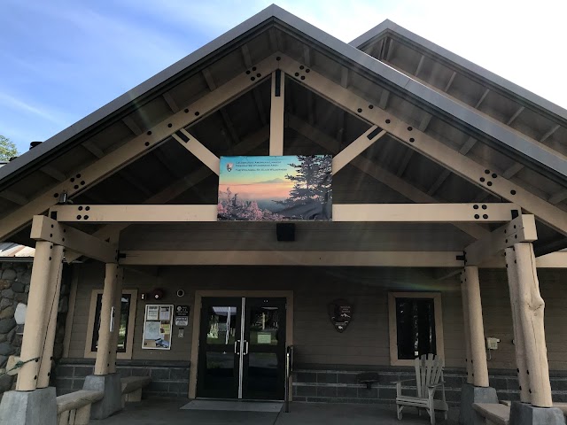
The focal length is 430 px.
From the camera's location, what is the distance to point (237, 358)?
8336 millimetres

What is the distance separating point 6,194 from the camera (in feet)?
16.5

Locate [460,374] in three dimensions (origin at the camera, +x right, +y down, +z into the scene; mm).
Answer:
(3215, 2957, 7875)

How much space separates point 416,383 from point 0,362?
762 cm

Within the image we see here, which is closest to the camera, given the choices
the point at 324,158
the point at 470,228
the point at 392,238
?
the point at 324,158

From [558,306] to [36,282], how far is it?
860 centimetres

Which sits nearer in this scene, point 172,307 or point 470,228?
point 470,228

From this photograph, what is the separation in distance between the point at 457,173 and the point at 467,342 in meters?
3.27

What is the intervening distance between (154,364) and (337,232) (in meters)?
4.33

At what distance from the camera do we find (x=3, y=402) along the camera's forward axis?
15.3 ft

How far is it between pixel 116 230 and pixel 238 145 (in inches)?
105

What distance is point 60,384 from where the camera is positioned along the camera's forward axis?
27.6ft

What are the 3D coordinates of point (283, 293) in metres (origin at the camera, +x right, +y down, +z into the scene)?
(0.01, 1.59, 8.48)

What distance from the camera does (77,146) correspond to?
5.11 meters

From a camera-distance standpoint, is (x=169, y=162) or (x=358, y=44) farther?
(x=358, y=44)

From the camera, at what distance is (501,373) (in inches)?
308

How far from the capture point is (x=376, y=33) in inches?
351

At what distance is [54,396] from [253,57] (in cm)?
489

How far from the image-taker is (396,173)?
7.74 metres

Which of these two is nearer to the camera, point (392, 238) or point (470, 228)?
point (470, 228)

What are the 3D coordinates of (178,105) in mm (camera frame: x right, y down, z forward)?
(-1353, -1376, 5578)

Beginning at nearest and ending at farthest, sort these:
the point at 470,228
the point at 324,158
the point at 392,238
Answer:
the point at 324,158 < the point at 470,228 < the point at 392,238

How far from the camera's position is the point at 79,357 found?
28.1ft
